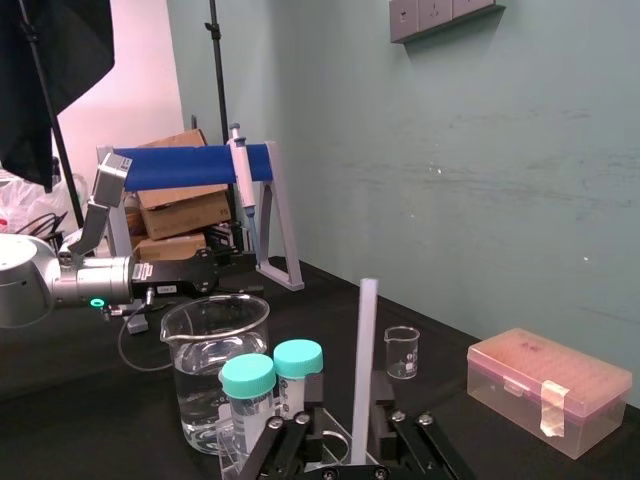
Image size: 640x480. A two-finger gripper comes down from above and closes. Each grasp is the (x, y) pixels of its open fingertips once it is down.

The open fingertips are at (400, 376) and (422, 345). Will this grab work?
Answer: Yes

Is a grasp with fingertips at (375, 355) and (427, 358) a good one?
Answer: Yes

